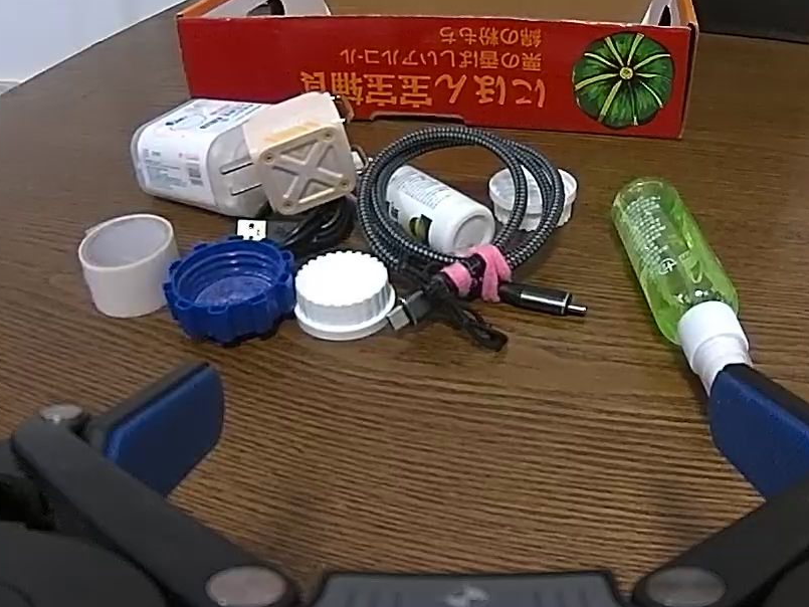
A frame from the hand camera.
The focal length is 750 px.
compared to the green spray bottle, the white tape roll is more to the left in this shot.
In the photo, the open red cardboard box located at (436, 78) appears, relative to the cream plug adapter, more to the right.
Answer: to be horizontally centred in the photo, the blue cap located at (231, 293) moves right.
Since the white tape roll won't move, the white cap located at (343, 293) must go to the left in the image to meet it.
